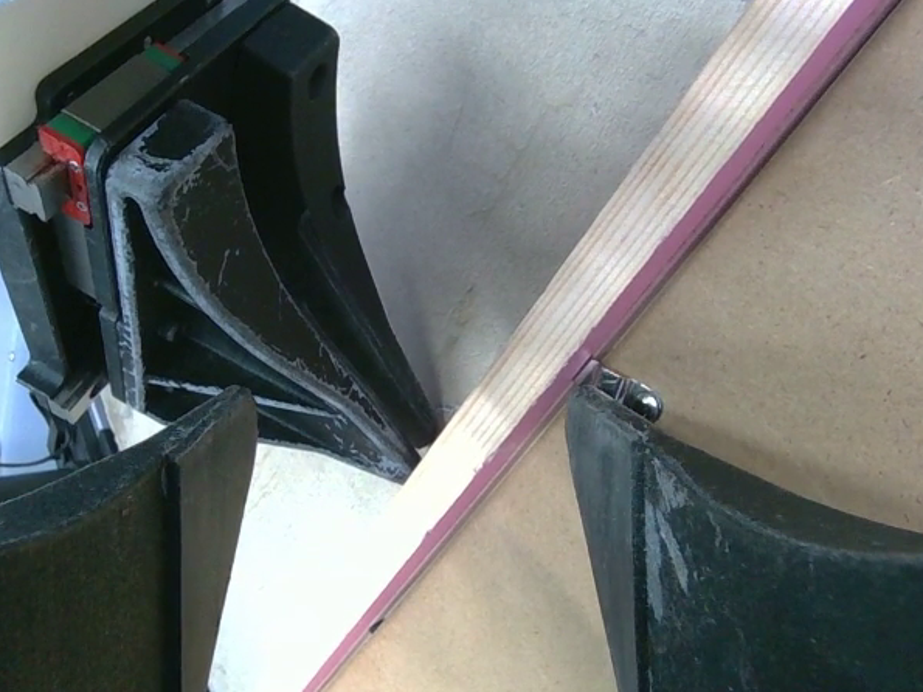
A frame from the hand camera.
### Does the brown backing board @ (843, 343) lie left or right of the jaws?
Right

